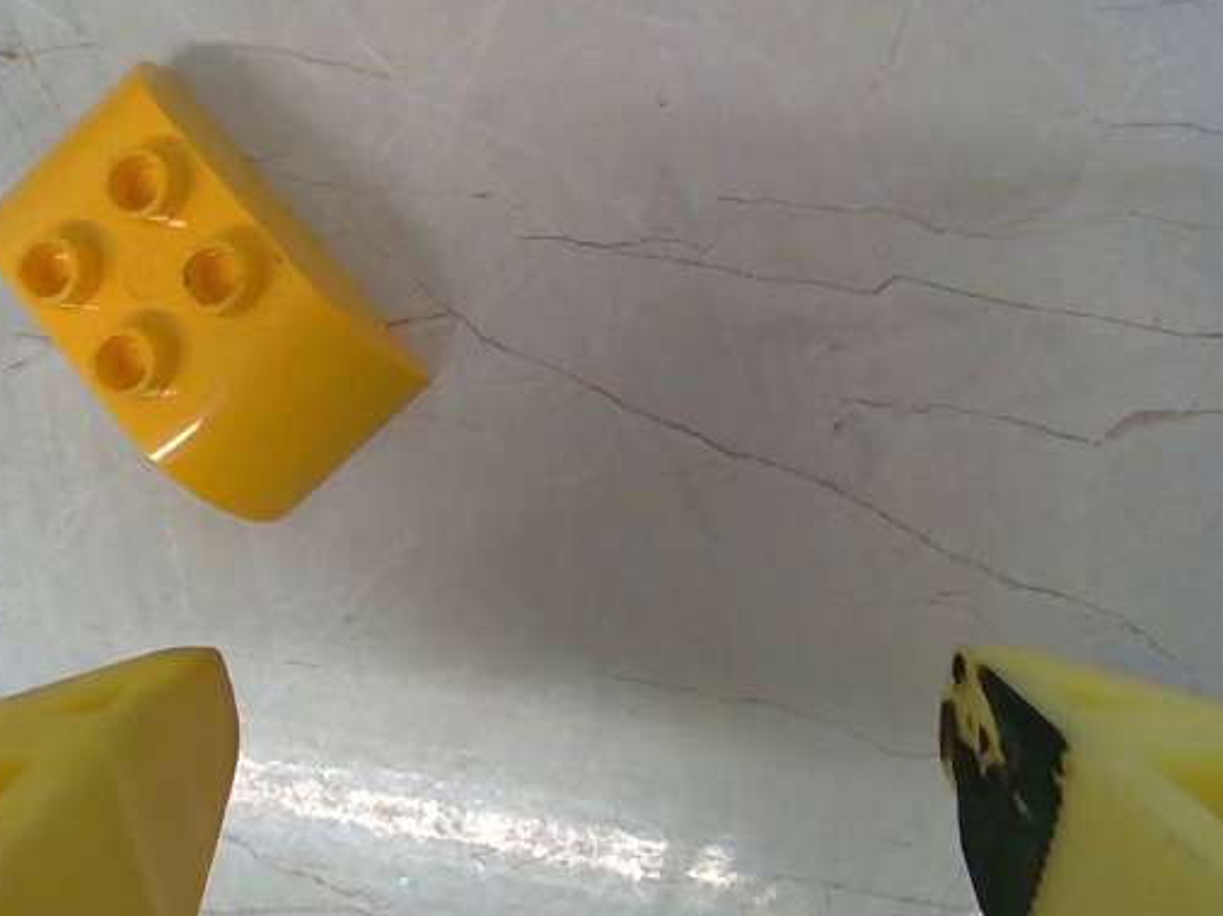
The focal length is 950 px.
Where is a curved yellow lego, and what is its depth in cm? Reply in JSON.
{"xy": [199, 325], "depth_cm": 12.0}
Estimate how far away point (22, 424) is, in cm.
14.5
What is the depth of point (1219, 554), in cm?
12.1
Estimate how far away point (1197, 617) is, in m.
0.121
